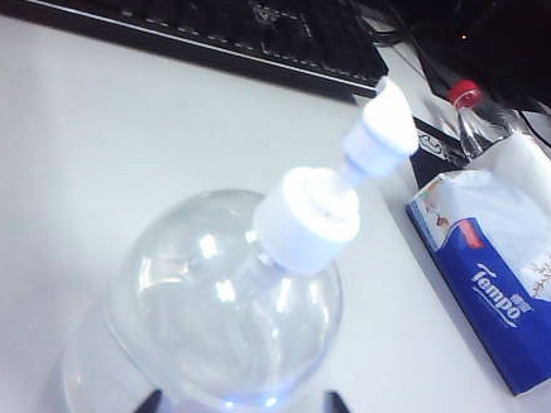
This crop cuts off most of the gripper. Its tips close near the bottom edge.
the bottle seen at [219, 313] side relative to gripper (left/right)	left
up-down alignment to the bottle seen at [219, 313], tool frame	down: 5.0 centimetres
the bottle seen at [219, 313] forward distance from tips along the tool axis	7.4 centimetres
